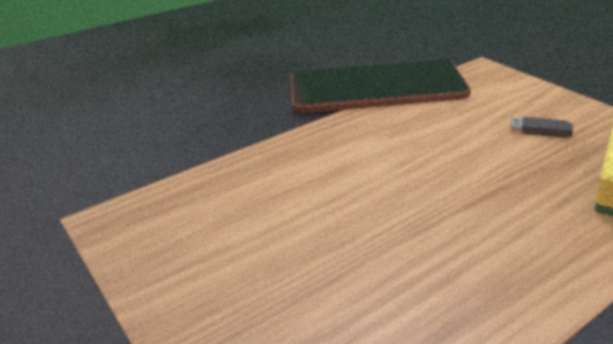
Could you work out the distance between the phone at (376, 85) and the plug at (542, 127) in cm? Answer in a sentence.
The segment joining the phone at (376, 85) and the plug at (542, 127) has a length of 15.5 cm.

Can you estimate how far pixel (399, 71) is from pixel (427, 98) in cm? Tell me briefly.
Straight-line distance, pixel (427, 98) to pixel (399, 71): 5.7 cm.

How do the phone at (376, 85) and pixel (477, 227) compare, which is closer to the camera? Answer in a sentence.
Of pixel (477, 227) and the phone at (376, 85), the one nearer the lens is pixel (477, 227).

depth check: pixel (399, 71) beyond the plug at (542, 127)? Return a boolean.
True

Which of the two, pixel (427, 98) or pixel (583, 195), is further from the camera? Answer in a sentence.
When pixel (427, 98) and pixel (583, 195) are compared by camera distance, the farther is pixel (427, 98).

